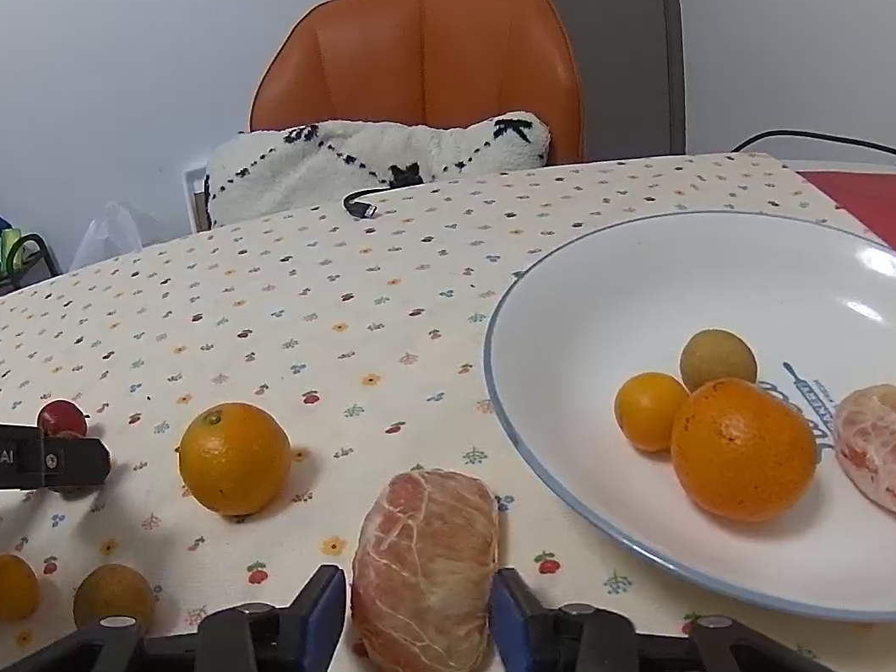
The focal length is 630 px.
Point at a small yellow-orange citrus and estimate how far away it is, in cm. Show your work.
Position in the image: (651, 399)
Edge pixels: (633, 446), (662, 372)
Apparent span = sqrt((662 - 633)^2 + (446 - 372)^2) = 79 px
Actual span ≈ 2.5 cm
Depth = focal length * actual span / apparent span = 630 * 2.5 / 79 = 19.9 cm
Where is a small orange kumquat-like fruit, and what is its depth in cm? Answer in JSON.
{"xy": [7, 588], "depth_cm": 18.4}
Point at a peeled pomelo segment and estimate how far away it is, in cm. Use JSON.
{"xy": [425, 577], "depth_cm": 13.3}
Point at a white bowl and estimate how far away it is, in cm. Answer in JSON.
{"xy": [569, 277], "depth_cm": 24.0}
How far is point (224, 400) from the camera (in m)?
0.275
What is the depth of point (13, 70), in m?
1.297
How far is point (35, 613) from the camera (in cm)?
19.4
